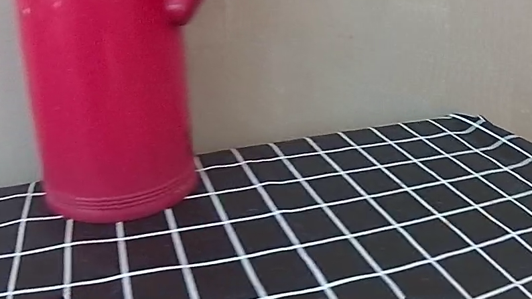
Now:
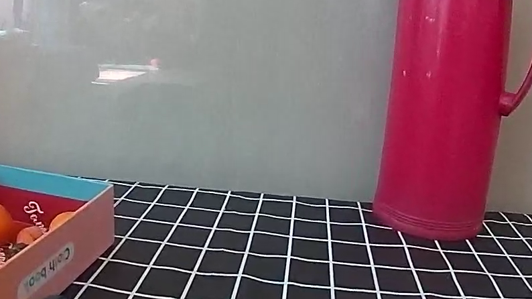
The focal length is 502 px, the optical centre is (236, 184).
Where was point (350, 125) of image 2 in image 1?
[6, 86]
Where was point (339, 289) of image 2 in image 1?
out of view
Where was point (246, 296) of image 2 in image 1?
out of view
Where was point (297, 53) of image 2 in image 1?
out of view
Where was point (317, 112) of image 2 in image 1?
out of view
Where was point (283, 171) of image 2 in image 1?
out of view
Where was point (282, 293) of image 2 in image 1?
out of view
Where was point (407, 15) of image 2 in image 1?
out of view
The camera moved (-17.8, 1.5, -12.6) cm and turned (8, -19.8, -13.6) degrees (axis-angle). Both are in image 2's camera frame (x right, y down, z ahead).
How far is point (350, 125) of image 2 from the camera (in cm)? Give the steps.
In image 1: (6, 86)
Lens distortion: too large to triangulate
Estimated depth ≈ 60.5 cm
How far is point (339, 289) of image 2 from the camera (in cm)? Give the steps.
In image 1: out of view, so can't triangulate
Estimated depth ≈ 39.9 cm
